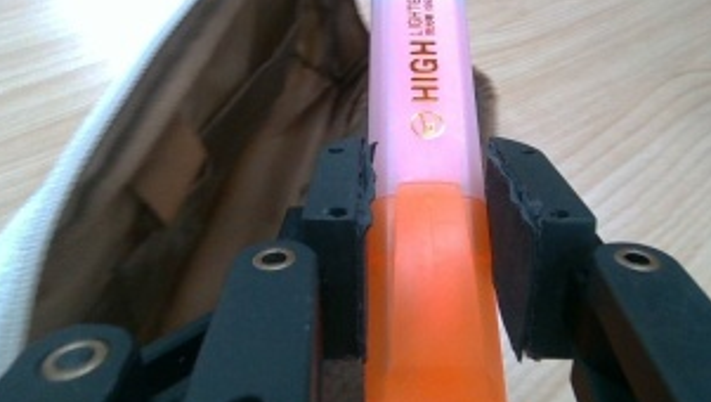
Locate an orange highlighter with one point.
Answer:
(431, 176)

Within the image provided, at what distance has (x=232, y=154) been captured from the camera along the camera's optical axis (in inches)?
8.82

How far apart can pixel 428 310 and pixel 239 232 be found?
0.512 feet

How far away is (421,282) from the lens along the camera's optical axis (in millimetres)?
83

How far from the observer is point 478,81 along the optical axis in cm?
23.4

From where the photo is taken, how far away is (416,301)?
8.1 cm

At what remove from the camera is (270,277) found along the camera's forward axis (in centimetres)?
7.2

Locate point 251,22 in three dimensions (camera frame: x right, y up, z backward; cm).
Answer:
(-3.6, 6.2, -18.1)

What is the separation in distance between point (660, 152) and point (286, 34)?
211 mm

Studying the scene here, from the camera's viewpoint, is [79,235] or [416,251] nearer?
[416,251]

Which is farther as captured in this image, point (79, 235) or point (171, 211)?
point (171, 211)

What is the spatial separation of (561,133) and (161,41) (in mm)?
225

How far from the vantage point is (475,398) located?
0.247 ft

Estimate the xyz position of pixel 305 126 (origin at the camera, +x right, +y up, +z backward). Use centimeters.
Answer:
(-2.5, 3.8, -26.4)

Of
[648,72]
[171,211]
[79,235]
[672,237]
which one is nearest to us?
[79,235]

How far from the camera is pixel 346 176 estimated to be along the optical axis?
89 millimetres

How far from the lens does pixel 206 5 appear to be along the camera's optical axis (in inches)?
5.43

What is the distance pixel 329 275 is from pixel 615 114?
0.269 m
